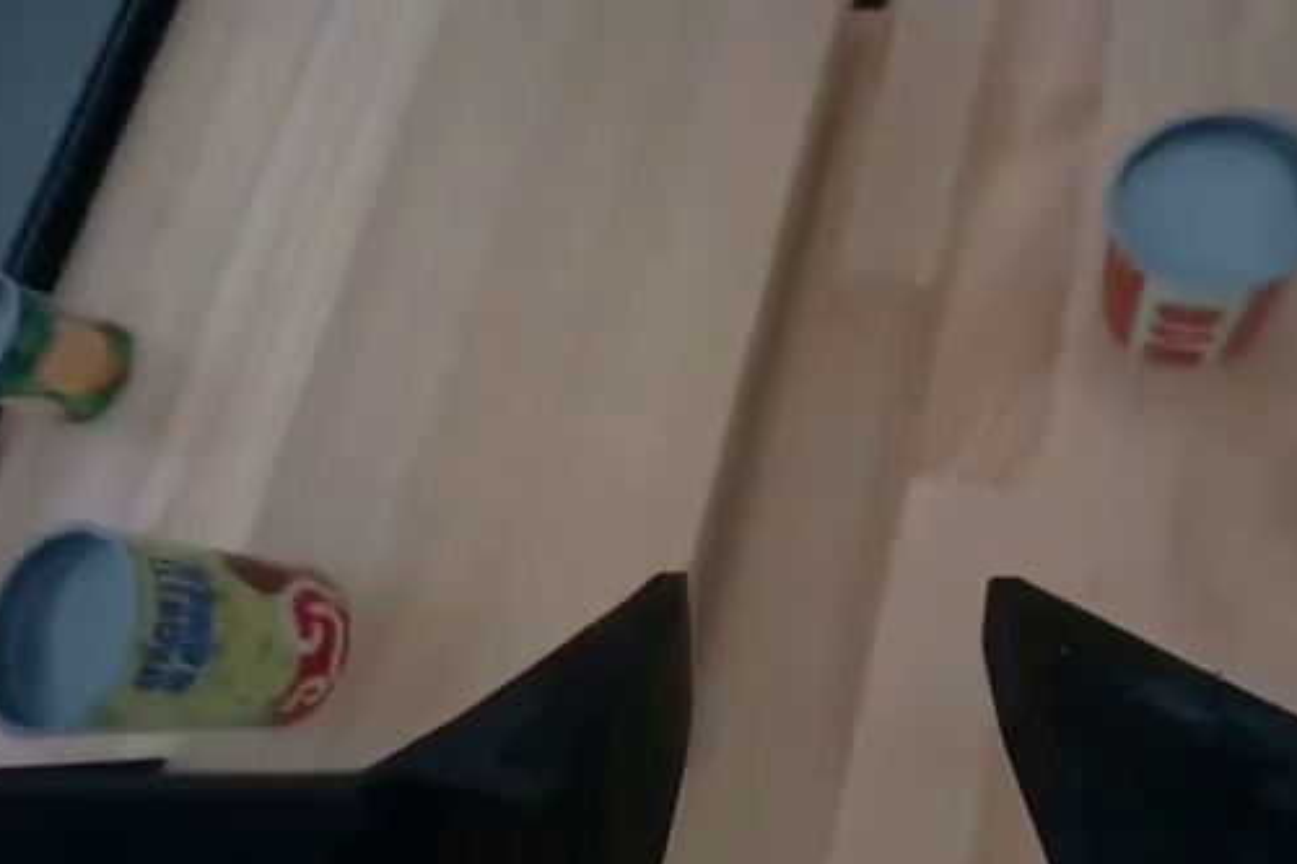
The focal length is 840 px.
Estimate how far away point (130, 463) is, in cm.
44.0
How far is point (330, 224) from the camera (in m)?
0.445
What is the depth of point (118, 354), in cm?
45.5
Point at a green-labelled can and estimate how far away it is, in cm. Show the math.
Pixel: (24, 351)
Edge pixels: (21, 397), (44, 294)
Apparent size = √((44 − 21)² + (397 − 294)²) = 106 px
True size ≈ 5.4 cm
Distance = focal length × true size / apparent size = 840 × 5.4 / 106 = 42.8 cm
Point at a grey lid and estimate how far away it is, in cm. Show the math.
Pixel: (63, 605)
Edge pixels: (42, 732), (77, 525)
Apparent size = √((77 − 42)² + (732 − 525)²) = 210 px
True size ≈ 6.1 cm
Distance = focal length × true size / apparent size = 840 × 6.1 / 210 = 24.4 cm
